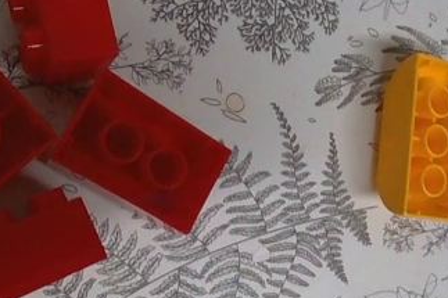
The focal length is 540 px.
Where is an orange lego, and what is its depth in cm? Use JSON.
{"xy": [430, 93], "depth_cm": 21.4}
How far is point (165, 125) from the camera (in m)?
0.170
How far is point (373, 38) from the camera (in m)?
0.228
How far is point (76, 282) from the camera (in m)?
0.181
